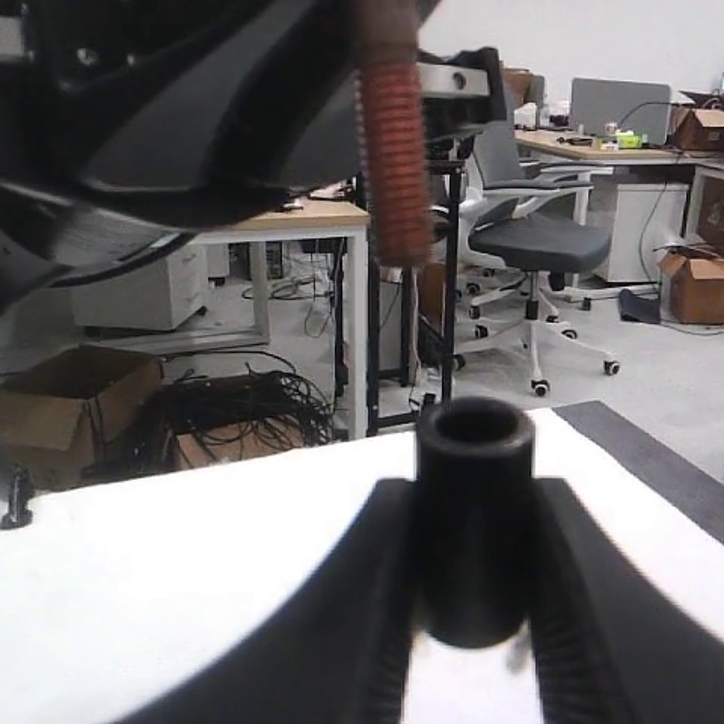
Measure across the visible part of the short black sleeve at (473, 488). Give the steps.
Real span ≈ 3.7 cm
Opposite edges: (467, 647), (478, 397)
Span in pixels = sqrt((478 - 467)^2 + (647 - 397)^2) = 250 px
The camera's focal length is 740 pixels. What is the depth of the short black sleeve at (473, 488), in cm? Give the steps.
Depth = focal length * real span / span in pixels = 740 * 3.7 / 250 = 11.0 cm
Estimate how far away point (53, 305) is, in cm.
335.8
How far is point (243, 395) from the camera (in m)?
2.085
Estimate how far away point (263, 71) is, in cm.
11.8
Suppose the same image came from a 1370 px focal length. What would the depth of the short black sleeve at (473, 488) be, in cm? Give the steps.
Depth = focal length * real span / span in pixels = 1370 * 3.7 / 250 = 20.3 cm
